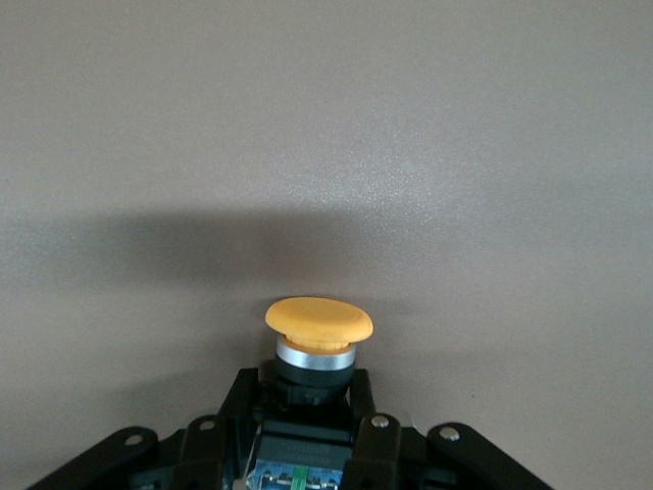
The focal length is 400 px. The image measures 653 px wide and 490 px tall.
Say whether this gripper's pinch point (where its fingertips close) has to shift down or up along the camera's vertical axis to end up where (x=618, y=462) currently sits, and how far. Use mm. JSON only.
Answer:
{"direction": "down", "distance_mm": 34}

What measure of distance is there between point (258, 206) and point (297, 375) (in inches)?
2.57

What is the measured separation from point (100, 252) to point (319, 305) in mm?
88

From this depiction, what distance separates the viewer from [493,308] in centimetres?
16.3

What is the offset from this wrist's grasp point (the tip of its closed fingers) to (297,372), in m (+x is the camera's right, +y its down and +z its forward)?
(0.000, -0.016, -0.027)

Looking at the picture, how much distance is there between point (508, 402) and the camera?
166 mm

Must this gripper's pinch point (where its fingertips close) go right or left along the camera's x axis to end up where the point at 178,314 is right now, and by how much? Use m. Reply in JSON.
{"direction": "left", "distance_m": 0.049}

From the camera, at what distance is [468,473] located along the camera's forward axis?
93 millimetres

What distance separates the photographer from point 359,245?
159 mm

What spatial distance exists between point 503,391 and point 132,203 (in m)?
0.17

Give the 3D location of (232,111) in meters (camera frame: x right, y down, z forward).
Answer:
(-0.038, -0.052, 0.153)

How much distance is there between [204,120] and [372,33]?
7.4cm

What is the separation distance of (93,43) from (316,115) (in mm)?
89

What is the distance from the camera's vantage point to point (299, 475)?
0.14 metres

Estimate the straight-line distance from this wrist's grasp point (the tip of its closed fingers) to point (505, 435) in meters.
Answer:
0.09

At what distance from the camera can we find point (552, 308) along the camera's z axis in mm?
165

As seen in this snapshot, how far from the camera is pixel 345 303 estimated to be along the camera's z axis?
154 mm

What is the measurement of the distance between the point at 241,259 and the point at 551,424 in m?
0.15

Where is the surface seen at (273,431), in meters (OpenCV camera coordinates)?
(-0.019, 0.064, 0.136)

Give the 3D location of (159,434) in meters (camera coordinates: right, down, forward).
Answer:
(-0.068, 0.076, 0.158)

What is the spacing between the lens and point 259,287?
0.516 feet

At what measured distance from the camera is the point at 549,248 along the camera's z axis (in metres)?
0.16
